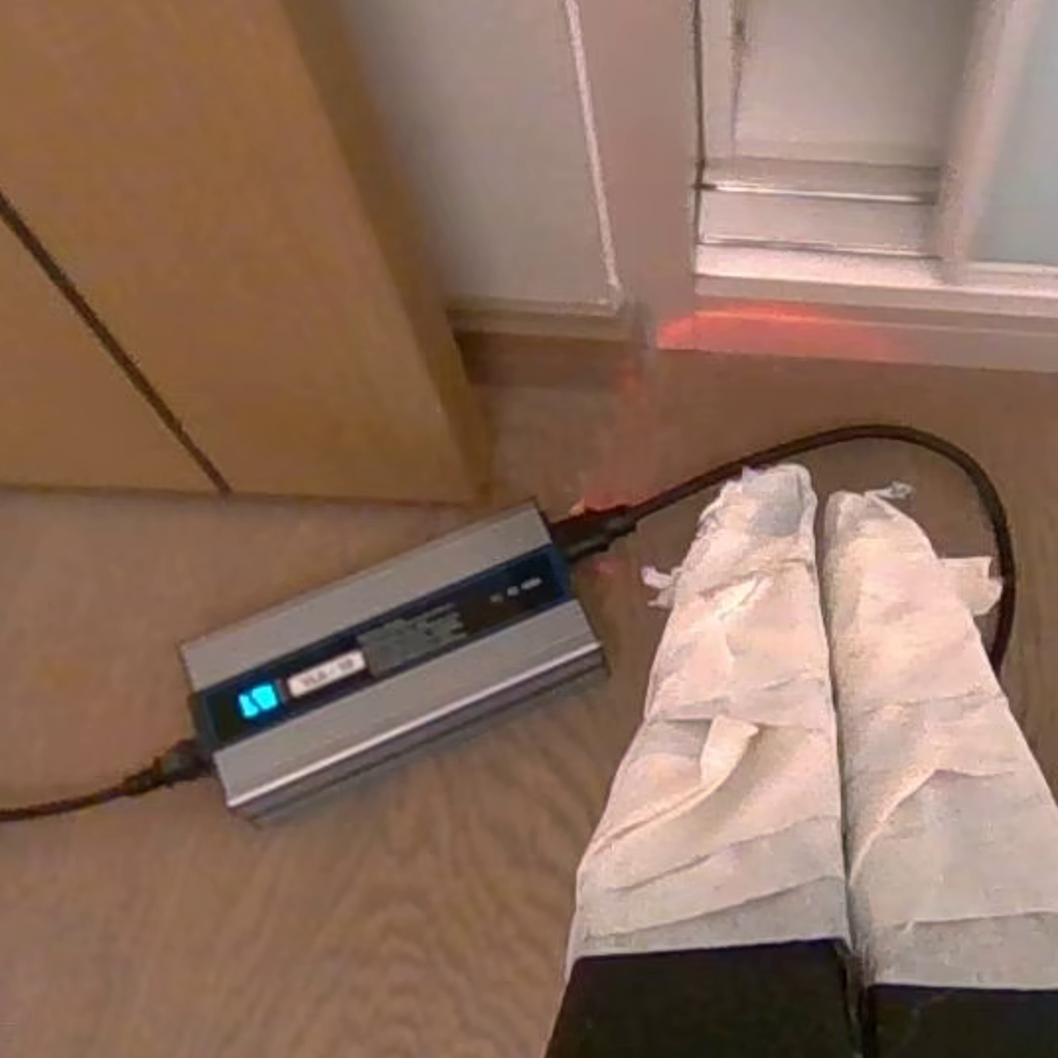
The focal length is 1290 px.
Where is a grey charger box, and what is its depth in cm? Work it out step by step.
Pixel: (437, 640)
Edge pixels: (203, 741), (573, 588)
Apparent size = √((573 - 203)² + (741 - 588)²) = 400 px
Physical size ≈ 22.5 cm
Distance = focal length · physical size / apparent size = 1290 · 22.5 / 400 = 72.6 cm
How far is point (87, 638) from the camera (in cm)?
80.8
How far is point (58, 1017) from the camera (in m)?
0.714
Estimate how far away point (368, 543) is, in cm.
82.7
